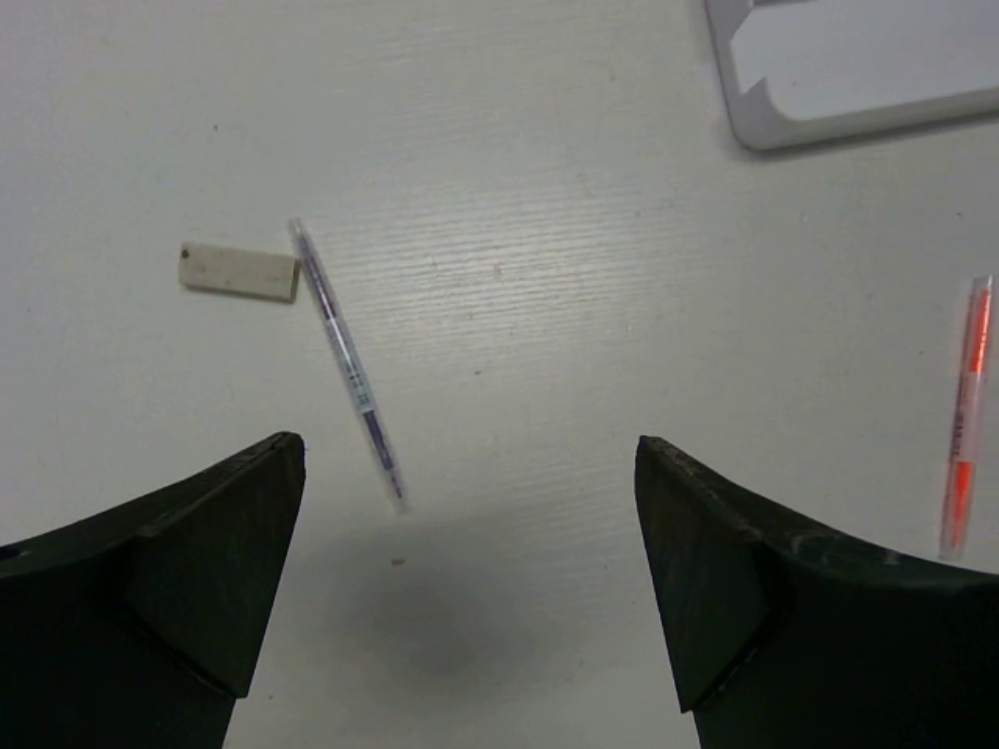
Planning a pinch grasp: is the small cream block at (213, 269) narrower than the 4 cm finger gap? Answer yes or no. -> yes
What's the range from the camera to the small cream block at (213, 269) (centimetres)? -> 28.9
